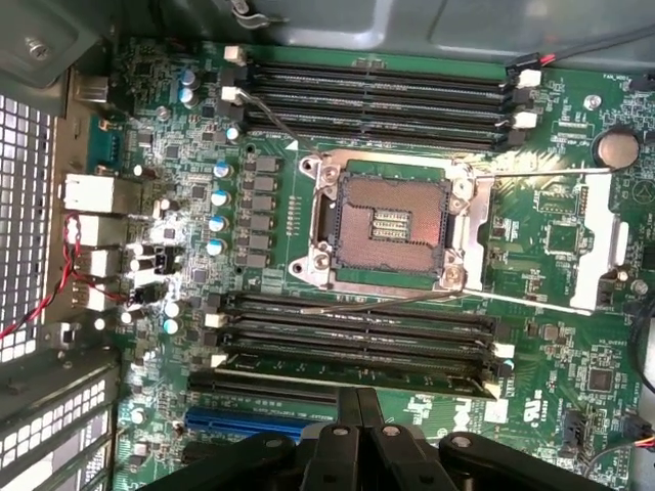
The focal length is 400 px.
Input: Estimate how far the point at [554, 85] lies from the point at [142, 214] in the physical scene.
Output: It comes to 0.233 meters.
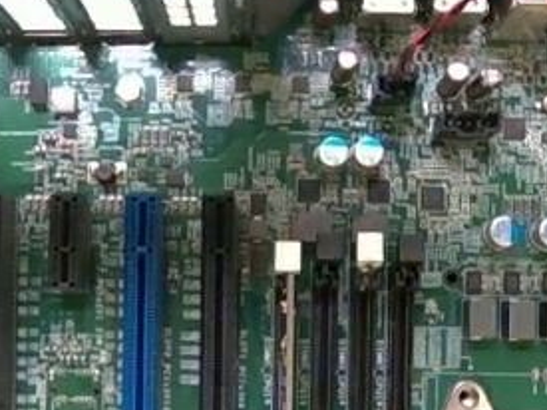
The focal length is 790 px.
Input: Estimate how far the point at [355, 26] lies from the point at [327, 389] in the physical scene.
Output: It comes to 0.099 meters.
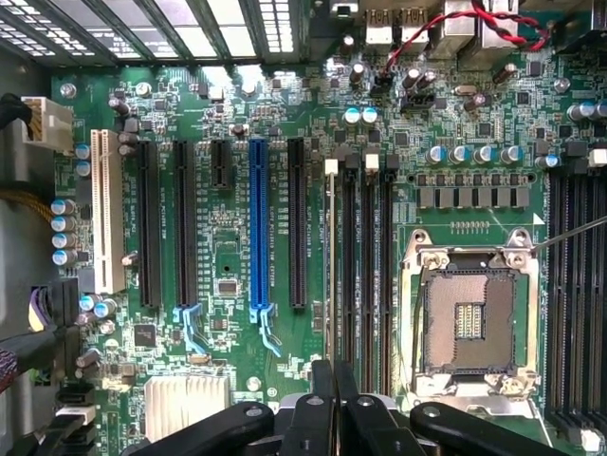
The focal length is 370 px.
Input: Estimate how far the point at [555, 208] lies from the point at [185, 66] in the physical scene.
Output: It comes to 0.218 meters.
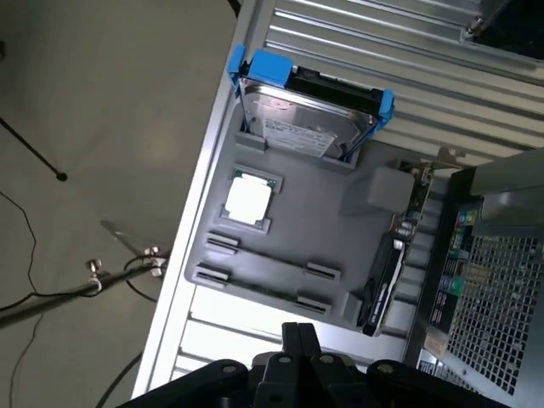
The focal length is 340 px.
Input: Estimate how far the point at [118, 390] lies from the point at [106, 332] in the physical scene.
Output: It comes to 0.211 meters.
